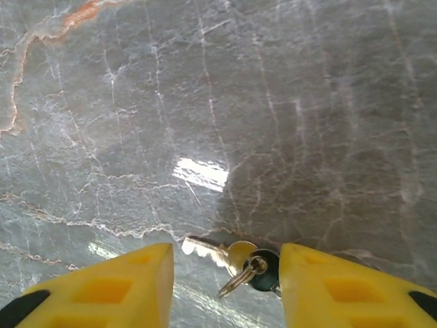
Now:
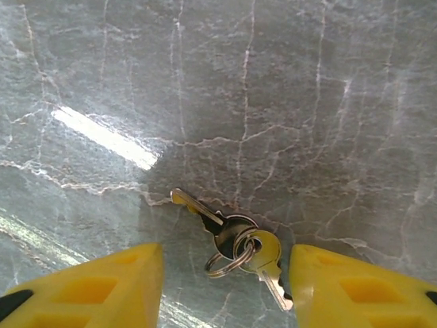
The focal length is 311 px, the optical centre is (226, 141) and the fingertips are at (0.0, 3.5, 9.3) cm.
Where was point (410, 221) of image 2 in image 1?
[408, 222]
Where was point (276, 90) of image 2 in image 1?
[241, 125]
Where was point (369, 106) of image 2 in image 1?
[324, 118]
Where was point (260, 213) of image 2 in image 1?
[261, 236]
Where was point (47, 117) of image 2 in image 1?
[97, 183]
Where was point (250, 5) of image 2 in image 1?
[202, 63]
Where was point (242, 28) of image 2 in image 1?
[201, 83]
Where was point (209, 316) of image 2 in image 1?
out of view
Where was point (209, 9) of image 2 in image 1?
[176, 76]
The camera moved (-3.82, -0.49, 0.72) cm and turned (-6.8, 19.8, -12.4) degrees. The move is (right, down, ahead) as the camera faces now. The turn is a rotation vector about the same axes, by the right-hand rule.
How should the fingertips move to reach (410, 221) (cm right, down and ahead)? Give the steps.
In image 1: (408, 222)
Lens distortion: small
Without the rotation = (408, 222) rotated by (6.8, -19.8, 12.4) degrees = (268, 198)
Parallax in x = 268 - 410 = -142 px
Pixels from centre = 268 - 226 = 42 px
Depth = (focal length * move right - pixels from centre * move ahead) / parallax = (311 * (-3.82) - 42 * 0.72) / (-142) = (-1188.02 - 30.24) / (-142) = -1218.26 / (-142) = 8.6 cm
Right of the camera = (x - centre x) * depth / focal length = (410 - 226) * 8.6 / 311 = 5.1 cm
Down from the camera = (y - centre y) * depth / focal length = (221 - 141) * 8.6 / 311 = 2.2 cm
Offset = (right, down, depth) - fingertips = (5.1, 2.2, 8.6) - (0.0, 3.5, 9.3) = (5.1, -1.3, -0.7) cm
Would closing now pinch that exact spot? no
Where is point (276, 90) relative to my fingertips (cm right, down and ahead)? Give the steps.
In image 1: (241, 125)
Lens distortion: small
Without the rotation = (241, 125) rotated by (6.8, -19.8, 12.4) degrees = (138, 78)
Parallax in x = 138 - 276 = -138 px
Pixels from centre = 138 - 226 = -88 px
Depth = (focal length * move right - pixels from centre * move ahead) / parallax = (311 * (-3.82) - (-88) * 0.72) / (-138) = (-1188.02 - (-63.36)) / (-138) = -1124.66 / (-138) = 8.1 cm
Right of the camera = (x - centre x) * depth / focal length = (276 - 226) * 8.1 / 311 = 1.3 cm
Down from the camera = (y - centre y) * depth / focal length = (90 - 141) * 8.1 / 311 = -1.3 cm
Offset = (right, down, depth) - fingertips = (1.3, -1.3, 8.1) - (0.0, 3.5, 9.3) = (1.3, -4.8, -1.2) cm
Would closing now pinch that exact spot? no
